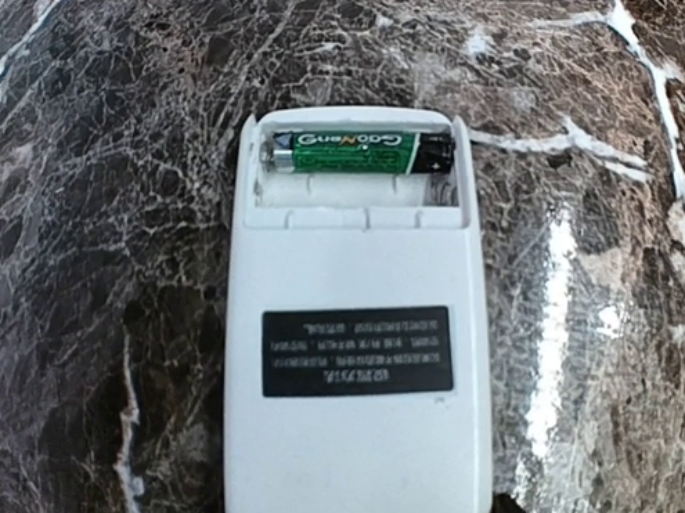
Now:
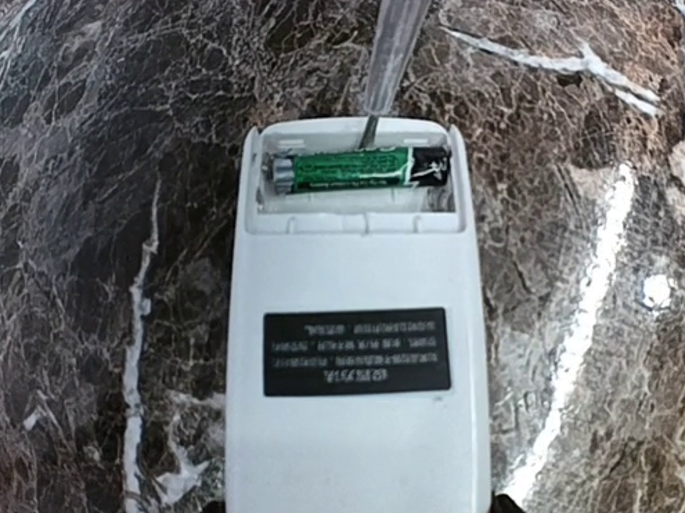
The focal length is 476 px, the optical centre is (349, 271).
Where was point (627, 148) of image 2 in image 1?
[628, 222]
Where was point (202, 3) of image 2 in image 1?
[146, 116]
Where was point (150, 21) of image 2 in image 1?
[87, 141]
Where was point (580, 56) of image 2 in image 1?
[565, 131]
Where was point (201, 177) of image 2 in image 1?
[176, 329]
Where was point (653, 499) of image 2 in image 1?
out of view
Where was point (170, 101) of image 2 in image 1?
[125, 238]
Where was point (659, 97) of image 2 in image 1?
[646, 161]
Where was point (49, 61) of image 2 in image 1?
out of view
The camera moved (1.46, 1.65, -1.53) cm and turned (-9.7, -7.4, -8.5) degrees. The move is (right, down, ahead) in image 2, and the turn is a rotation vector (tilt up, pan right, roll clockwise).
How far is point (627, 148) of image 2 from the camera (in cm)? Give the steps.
Same point in image 1: (628, 222)
Lens distortion: too large to triangulate
Depth ≈ 12.0 cm
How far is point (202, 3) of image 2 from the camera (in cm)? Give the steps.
Same point in image 1: (146, 116)
Lens distortion: too large to triangulate
Depth ≈ 13.7 cm
